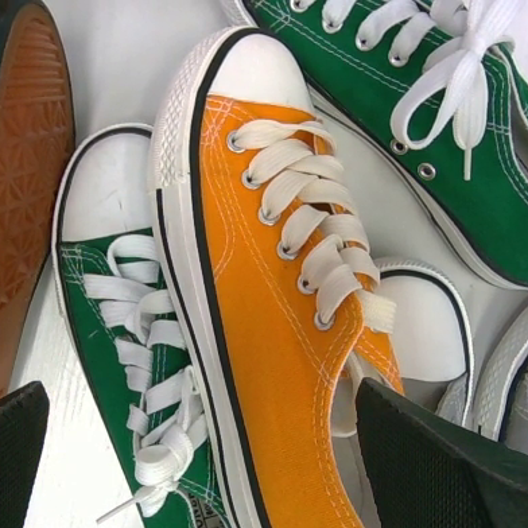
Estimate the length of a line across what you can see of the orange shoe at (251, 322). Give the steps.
Real size ≈ 7.9 cm
Edges: (186, 340), (372, 291)
Size in pixels = √((372 − 186)² + (340 − 291)²) = 192 px
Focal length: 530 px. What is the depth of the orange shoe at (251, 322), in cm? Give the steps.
Distance from the camera = focal length × real size / size in pixels = 530 × 7.9 / 192 = 21.8 cm
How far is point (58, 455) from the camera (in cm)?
29.7
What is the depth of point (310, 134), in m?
0.23
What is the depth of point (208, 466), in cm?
23.2
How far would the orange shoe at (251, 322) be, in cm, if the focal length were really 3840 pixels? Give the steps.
Distance from the camera = focal length × real size / size in pixels = 3840 × 7.9 / 192 = 158.0 cm
